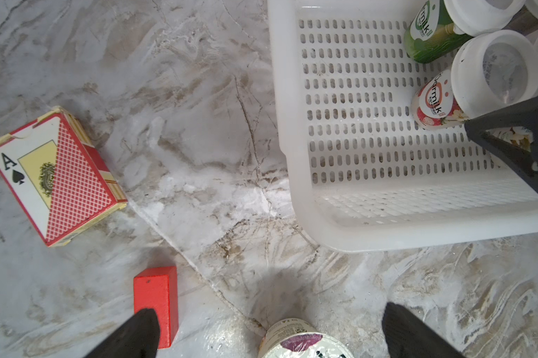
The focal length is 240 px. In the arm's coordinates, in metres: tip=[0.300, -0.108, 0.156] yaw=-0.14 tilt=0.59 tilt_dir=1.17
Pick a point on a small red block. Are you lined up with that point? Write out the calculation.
Small red block: pixel (155, 283)
Spot straight below the gripper: (248, 253)
Error right in the picture ≈ -0.079 m
Error up in the picture ≈ -0.015 m
Picture right, in the arm's axes = (cos(yaw), sin(yaw)) = (cos(-0.14), sin(-0.14)) = (0.990, -0.140)
Picture up, in the arm's axes = (-sin(yaw), cos(yaw)) = (0.140, 0.990)
Move = error right × picture right + error up × picture up = -0.079 × (0.990, -0.140) + (-0.015) × (0.140, 0.990) = (-0.080, -0.004) m
Target = tip + move = (0.300, -0.108) + (-0.080, -0.004) = (0.220, -0.112) m
Distance to move = √((-0.080)² + (-0.004)²) = 0.080 m
Lined up (within 0.02 m)? 0.080 ≥ 0.02, so no
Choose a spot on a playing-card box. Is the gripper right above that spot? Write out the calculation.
Playing-card box: pixel (50, 164)
Spot straight below the gripper: (248, 253)
Error right in the picture ≈ -0.168 m
Error up in the picture ≈ 0.078 m
Picture right, in the arm's axes = (cos(yaw), sin(yaw)) = (cos(-0.14), sin(-0.14)) = (0.990, -0.140)
Picture up, in the arm's axes = (-sin(yaw), cos(yaw)) = (0.140, 0.990)
Move = error right × picture right + error up × picture up = -0.168 × (0.990, -0.140) + 0.078 × (0.140, 0.990) = (-0.155, 0.101) m
Target = tip + move = (0.300, -0.108) + (-0.155, 0.101) = (0.145, -0.007) m
Distance to move = √((-0.155)² + 0.101²) = 0.185 m
Lined up (within 0.02 m)? 0.185 ≥ 0.02, so no
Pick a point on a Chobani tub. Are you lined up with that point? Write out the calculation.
Chobani tub: pixel (304, 357)
Spot straight below the gripper: (248, 253)
Error right in the picture ≈ 0.040 m
Error up in the picture ≈ -0.067 m
Picture right, in the arm's axes = (cos(yaw), sin(yaw)) = (cos(-0.14), sin(-0.14)) = (0.990, -0.140)
Picture up, in the arm's axes = (-sin(yaw), cos(yaw)) = (0.140, 0.990)
Move = error right × picture right + error up × picture up = 0.040 × (0.990, -0.140) + (-0.067) × (0.140, 0.990) = (0.030, -0.072) m
Target = tip + move = (0.300, -0.108) + (0.030, -0.072) = (0.330, -0.180) m
Distance to move = √(0.030² + (-0.072)²) = 0.078 m
Lined up (within 0.02 m)? 0.078 ≥ 0.02, so no
